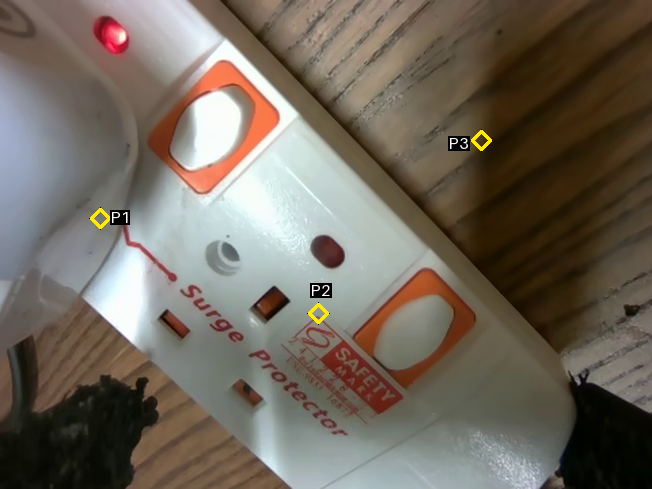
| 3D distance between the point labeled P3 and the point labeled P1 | 7.6 cm |
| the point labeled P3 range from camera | 9.3 cm |
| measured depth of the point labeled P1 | 8.1 cm |
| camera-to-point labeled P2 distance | 8.9 cm |
